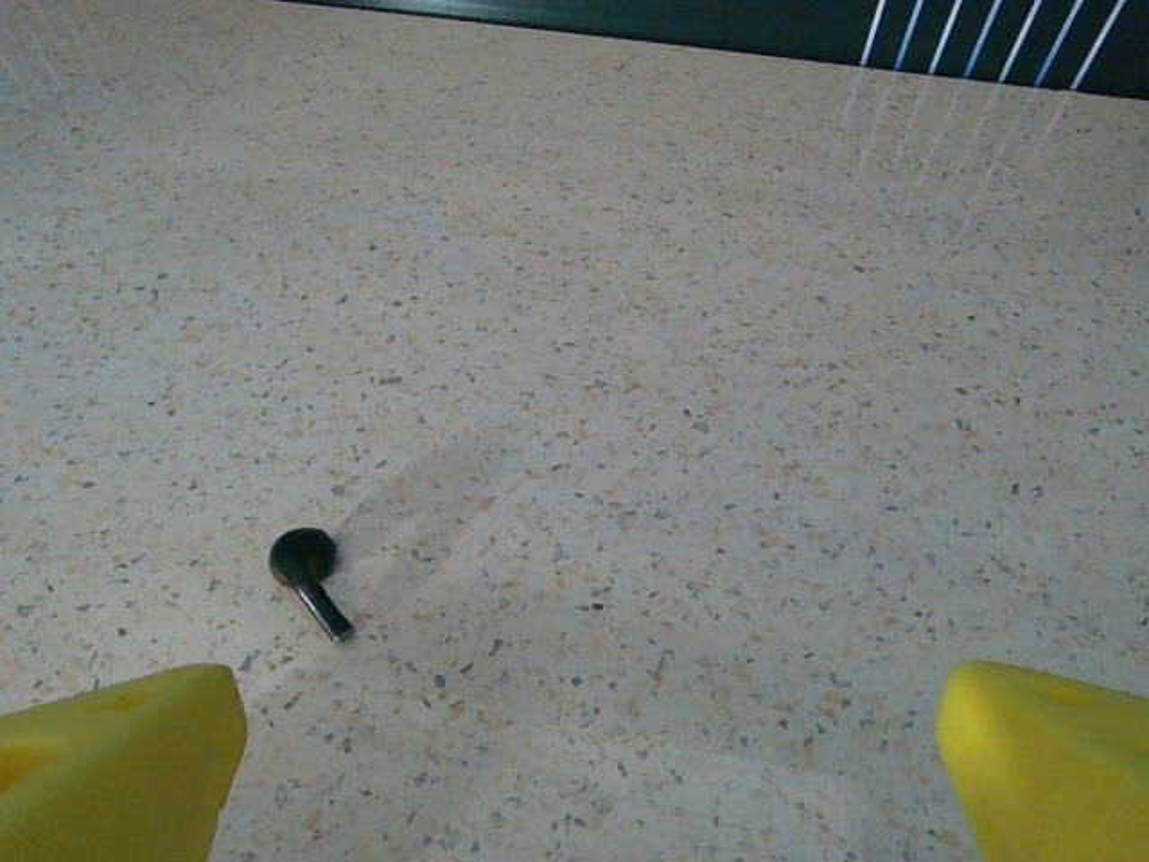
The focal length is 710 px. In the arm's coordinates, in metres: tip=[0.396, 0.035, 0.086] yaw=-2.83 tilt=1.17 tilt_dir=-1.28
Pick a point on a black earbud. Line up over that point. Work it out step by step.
Black earbud: at (306, 555)
Spot straight below the gripper: (574, 827)
Offset right in the image: about -0.070 m
Offset up in the image: about 0.060 m
Image right, in the arm's axes = (cos(yaw), sin(yaw)) = (cos(-2.83), sin(-2.83)) = (-0.952, -0.307)
Image up, in the arm's axes = (-sin(yaw), cos(yaw)) = (0.307, -0.952)
Move = offset right * image right + offset up * image up = -0.070 * (-0.952, -0.307) + 0.060 * (0.307, -0.952) = (0.085, -0.036) m
New position = tip + move = (0.396, 0.035) + (0.085, -0.036) = (0.481, -0.001) m
Length of the move = sqrt(0.085^2 + (-0.036)^2) = 0.092 m
Lined up before the move (within 0.02 m)? 0.092 >= 0.02, so no
